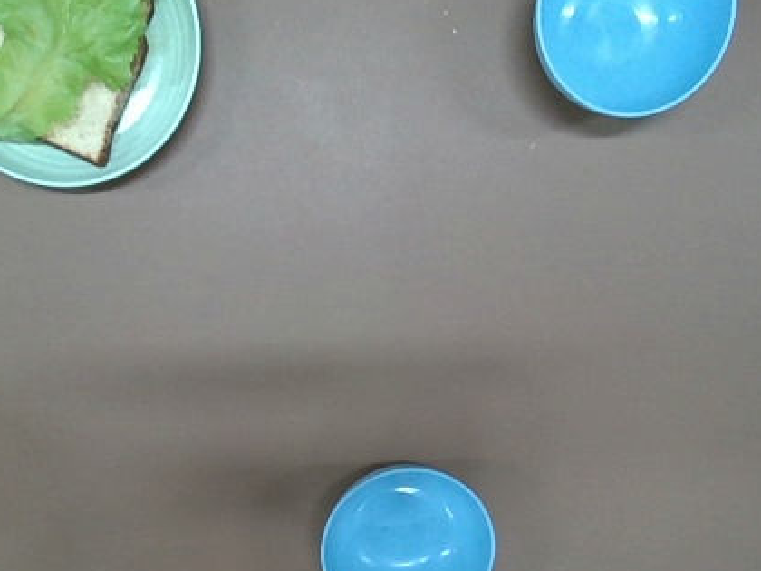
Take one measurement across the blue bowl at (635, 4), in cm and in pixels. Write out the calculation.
Physical size: about 13.0 cm
Edges: (535, 24), (732, 24)
Size in pixels = 732 - 535 = 197 px
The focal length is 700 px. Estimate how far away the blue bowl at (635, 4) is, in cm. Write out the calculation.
Depth = focal length * physical size / size in pixels = 700 * 13.0 / 197 = 46.2 cm
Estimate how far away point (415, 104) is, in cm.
51.6
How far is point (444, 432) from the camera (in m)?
0.57
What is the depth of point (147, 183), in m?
0.52
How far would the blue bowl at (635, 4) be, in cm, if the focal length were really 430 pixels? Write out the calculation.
Depth = focal length * physical size / size in pixels = 430 * 13.0 / 197 = 28.4 cm
